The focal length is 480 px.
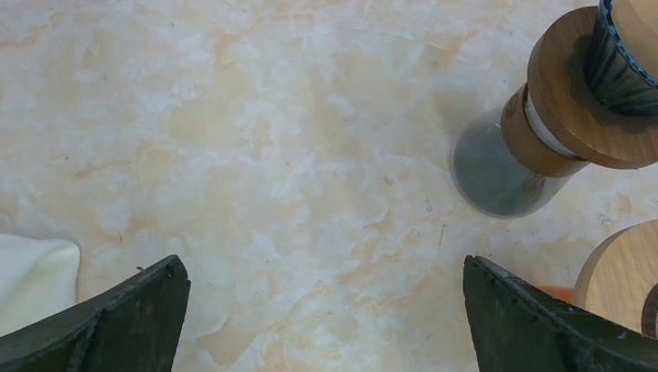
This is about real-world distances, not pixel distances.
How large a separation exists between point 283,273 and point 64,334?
0.897 ft

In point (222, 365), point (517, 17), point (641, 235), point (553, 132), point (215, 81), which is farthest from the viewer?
point (517, 17)

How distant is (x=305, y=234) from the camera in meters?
0.366

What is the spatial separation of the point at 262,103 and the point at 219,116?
0.121ft

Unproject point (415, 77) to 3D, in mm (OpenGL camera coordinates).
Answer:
(76, 96, -425)

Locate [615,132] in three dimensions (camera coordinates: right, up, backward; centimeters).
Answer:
(15.6, 2.9, -25.8)

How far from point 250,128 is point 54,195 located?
0.515ft

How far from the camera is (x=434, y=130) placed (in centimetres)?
41.0

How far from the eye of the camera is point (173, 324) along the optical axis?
133mm

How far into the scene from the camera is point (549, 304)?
0.334ft

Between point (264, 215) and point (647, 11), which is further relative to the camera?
point (264, 215)

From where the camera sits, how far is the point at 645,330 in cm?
22.4

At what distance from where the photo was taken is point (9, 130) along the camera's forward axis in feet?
1.198

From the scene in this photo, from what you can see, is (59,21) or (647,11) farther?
(59,21)

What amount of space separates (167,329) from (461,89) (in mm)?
363

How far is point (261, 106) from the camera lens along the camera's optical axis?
0.397 m

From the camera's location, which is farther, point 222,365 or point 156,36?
point 156,36

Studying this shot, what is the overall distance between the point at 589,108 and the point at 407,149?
16.0 cm

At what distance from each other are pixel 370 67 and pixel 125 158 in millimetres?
219

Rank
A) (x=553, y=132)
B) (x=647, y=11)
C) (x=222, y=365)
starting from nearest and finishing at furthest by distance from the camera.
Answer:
1. (x=647, y=11)
2. (x=553, y=132)
3. (x=222, y=365)

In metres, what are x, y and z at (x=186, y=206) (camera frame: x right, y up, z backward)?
(-0.109, -0.016, -0.362)

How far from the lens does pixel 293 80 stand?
1.343ft

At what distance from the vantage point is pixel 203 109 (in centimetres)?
39.0
